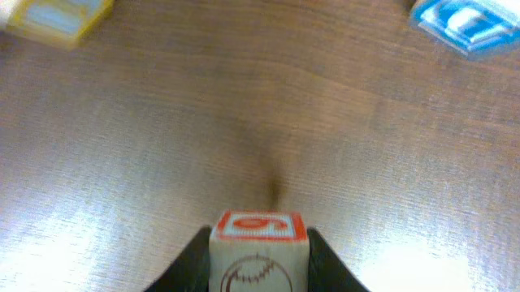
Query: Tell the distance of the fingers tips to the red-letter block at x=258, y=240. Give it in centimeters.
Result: 2.4
